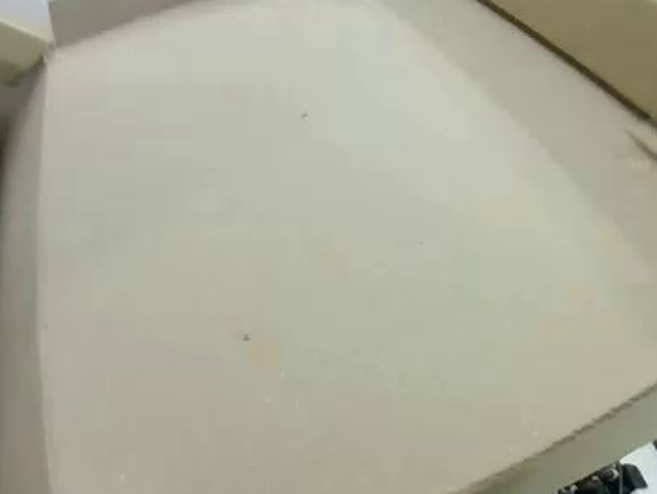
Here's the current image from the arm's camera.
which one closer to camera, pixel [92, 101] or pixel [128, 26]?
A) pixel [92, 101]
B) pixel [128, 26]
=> A) pixel [92, 101]
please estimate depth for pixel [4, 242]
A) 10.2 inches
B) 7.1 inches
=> A) 10.2 inches
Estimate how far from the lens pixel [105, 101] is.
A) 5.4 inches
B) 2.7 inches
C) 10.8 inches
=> C) 10.8 inches
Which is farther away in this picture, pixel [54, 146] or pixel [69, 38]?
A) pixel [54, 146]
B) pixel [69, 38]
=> B) pixel [69, 38]
